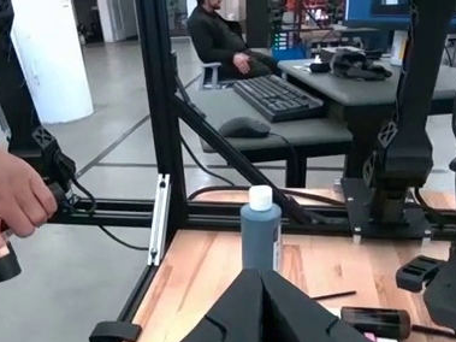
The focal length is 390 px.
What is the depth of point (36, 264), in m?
2.034
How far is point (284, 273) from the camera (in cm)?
58.0
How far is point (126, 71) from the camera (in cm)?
528.2
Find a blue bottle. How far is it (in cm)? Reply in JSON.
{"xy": [261, 212], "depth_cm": 46.2}
